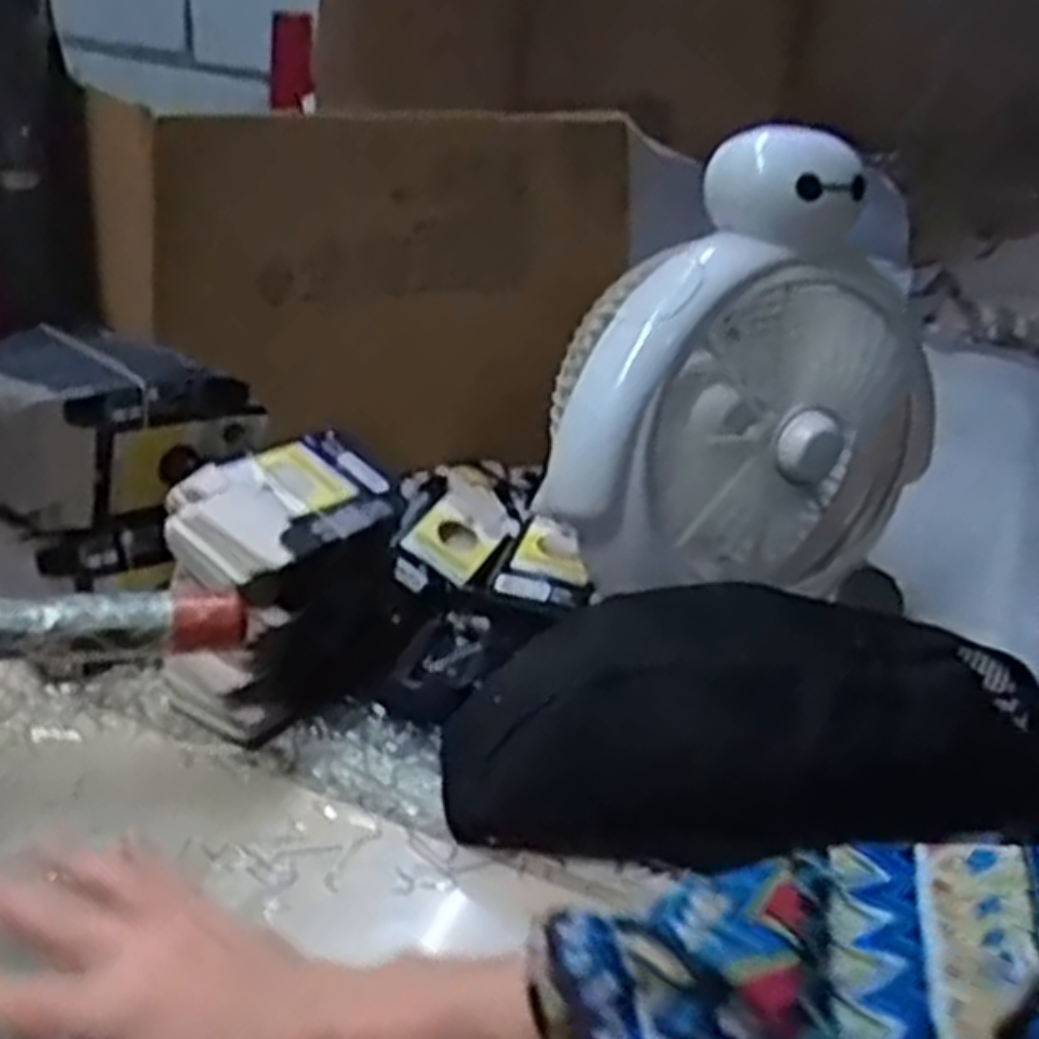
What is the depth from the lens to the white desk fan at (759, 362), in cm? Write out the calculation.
Edge pixels: (773, 123), (776, 589)
True span parallel to the image plane ≈ 25.8 cm
Span in pixels = √((776 − 773)² + (589 − 123)²) = 466 px
Focal length ≈ 1210 px
Depth = focal length × true span ÷ span in pixels = 1210 × 25.8 ÷ 466 = 67.0 cm
